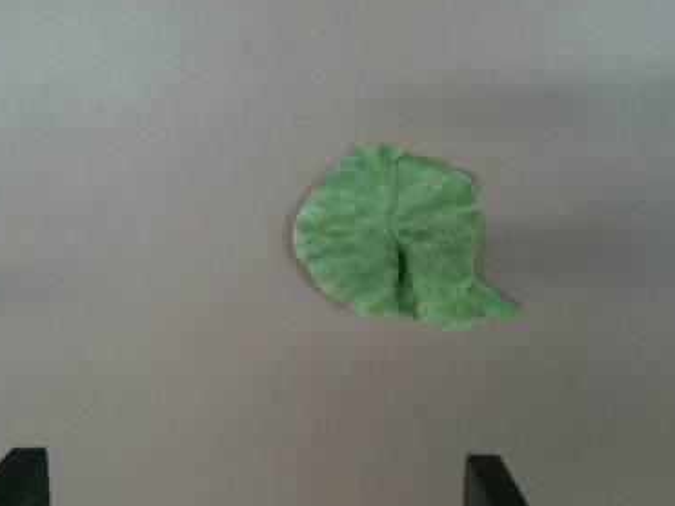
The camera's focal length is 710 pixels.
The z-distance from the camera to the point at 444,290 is 17.1 in.
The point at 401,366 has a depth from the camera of 18.6 in.
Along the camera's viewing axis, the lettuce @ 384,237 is 17.3 in out.
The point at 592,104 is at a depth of 17.1 in.
